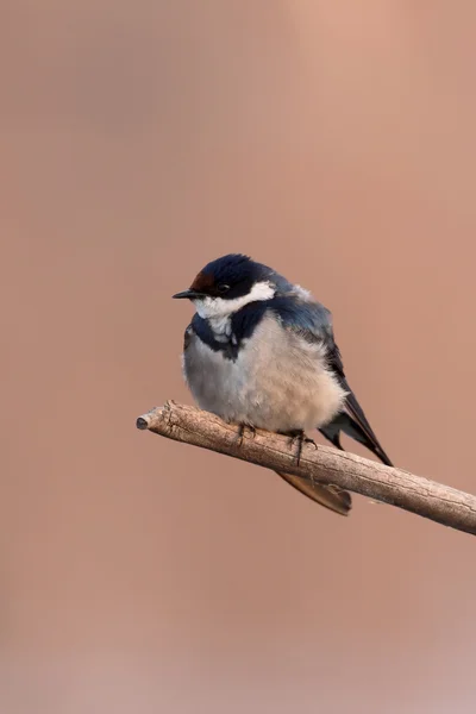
Input: How far from the camera would you say the spot at (294, 388) is?
A. 123.5 centimetres
B. 59.1 centimetres
Output: B
Input: does the bird near (270, 363) sit further than 30 centimetres away from the lens
A. Yes
B. No
Output: A
Input: Estimate the distance between the camera and the spot at (323, 371).
A. 60.3 centimetres
B. 90.8 centimetres
C. 136.9 centimetres
D. 40.0 centimetres
Output: A
